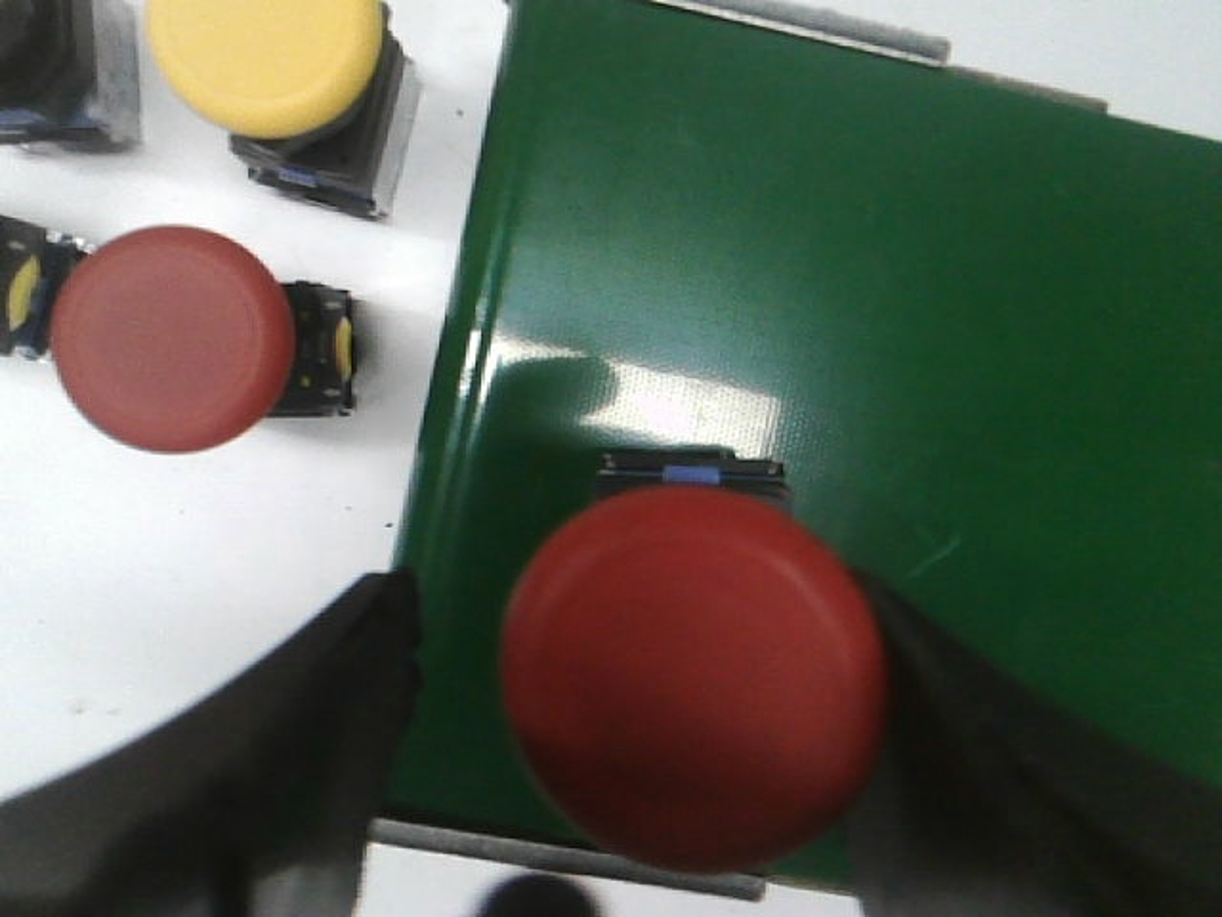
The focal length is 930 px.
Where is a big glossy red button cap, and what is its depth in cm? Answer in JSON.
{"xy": [694, 669], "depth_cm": 9.8}
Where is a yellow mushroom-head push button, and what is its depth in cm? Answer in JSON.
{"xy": [312, 86], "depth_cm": 15.8}
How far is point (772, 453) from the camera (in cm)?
17.1
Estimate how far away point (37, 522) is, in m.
0.227
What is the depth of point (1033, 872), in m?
0.075
